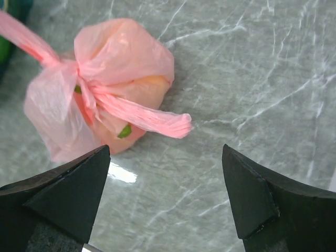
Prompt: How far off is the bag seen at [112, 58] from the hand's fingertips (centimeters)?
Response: about 20.0 cm

